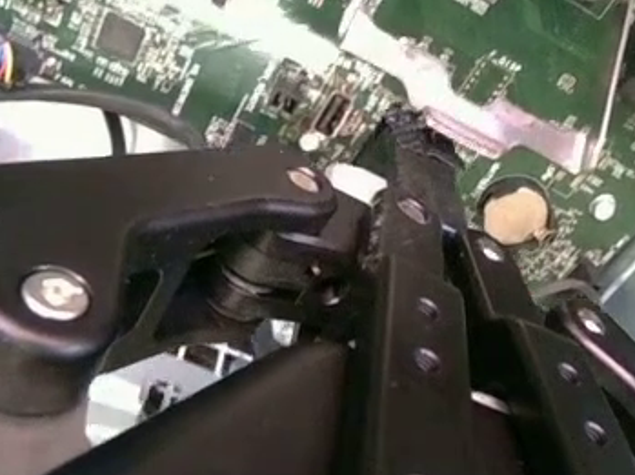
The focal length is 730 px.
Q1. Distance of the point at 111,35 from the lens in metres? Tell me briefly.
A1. It's 0.195m away.

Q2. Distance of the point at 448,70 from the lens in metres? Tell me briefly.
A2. It's 0.193m away.

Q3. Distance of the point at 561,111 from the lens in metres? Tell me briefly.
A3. It's 0.198m away.

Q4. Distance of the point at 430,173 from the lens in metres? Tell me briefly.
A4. It's 0.146m away.

